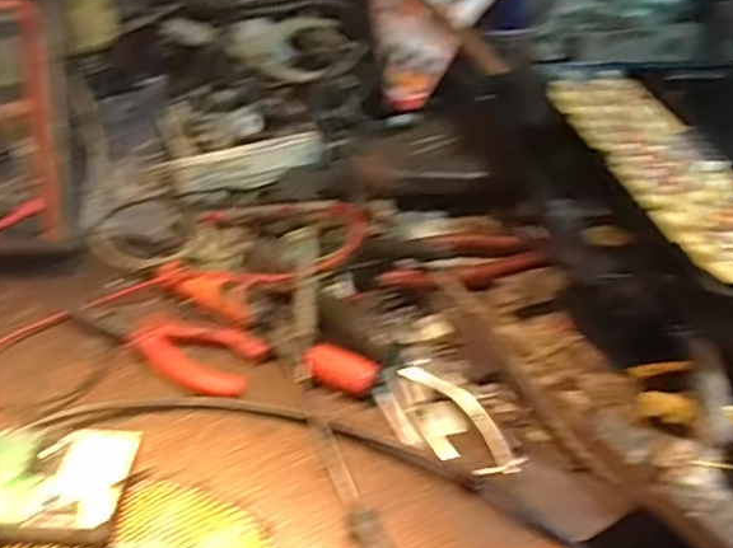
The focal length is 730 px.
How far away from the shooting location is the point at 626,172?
1.578ft

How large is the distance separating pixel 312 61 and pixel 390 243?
9.75 inches

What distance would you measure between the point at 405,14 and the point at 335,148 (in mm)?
144

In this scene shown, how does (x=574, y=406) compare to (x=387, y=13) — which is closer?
(x=574, y=406)

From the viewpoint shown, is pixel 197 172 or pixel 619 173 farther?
pixel 197 172

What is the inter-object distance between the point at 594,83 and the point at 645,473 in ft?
1.053

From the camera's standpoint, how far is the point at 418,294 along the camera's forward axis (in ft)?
1.766

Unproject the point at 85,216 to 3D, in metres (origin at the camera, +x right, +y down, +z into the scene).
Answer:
(-0.228, -0.046, 0.593)

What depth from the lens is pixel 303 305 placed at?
0.497 metres

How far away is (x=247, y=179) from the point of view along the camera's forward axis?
63.8 cm

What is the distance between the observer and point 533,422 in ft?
1.528

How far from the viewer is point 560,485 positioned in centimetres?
42.7

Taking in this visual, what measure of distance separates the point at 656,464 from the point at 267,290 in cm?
27.8

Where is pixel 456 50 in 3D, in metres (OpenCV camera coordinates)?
(0.077, -0.193, 0.654)

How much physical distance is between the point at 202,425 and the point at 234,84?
14.33 inches

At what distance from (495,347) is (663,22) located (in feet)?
1.453

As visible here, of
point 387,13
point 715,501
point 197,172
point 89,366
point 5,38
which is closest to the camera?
point 715,501

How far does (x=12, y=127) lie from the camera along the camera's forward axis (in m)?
0.555

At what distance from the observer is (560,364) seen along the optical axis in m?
0.470

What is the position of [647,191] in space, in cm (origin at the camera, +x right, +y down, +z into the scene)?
(17.2, -5.0, 45.8)

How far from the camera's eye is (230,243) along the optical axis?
0.587m

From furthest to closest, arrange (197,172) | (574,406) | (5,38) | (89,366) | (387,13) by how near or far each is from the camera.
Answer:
(387,13), (197,172), (5,38), (89,366), (574,406)

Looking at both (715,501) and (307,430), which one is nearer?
(715,501)
